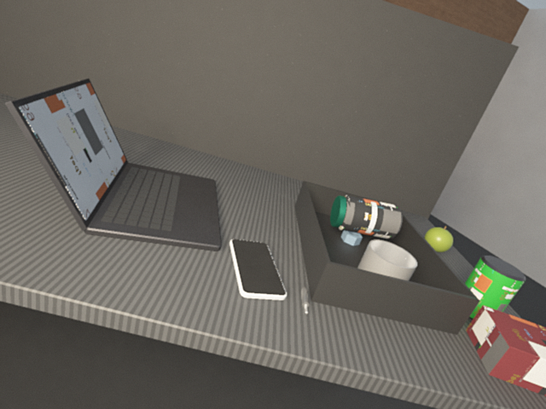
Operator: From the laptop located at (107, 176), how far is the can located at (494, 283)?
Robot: Approx. 74.2 cm
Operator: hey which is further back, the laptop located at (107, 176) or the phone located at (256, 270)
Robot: The laptop
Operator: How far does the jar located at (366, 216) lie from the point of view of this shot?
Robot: Approx. 70.9 cm
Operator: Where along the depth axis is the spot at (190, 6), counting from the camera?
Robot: Approx. 90.9 cm
